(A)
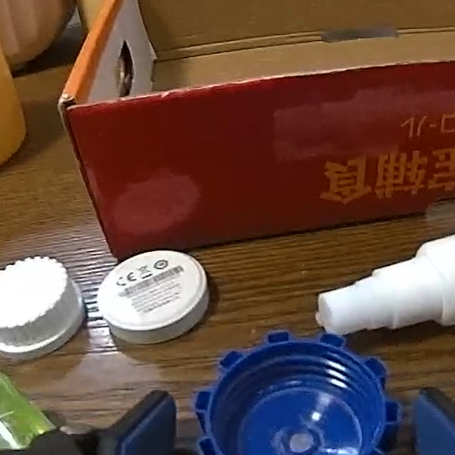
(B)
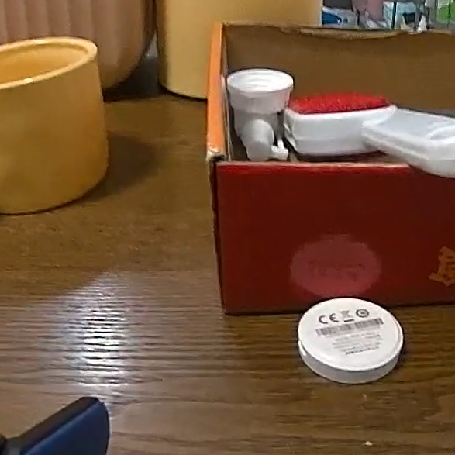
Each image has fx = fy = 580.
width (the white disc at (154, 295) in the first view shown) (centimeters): 4.0
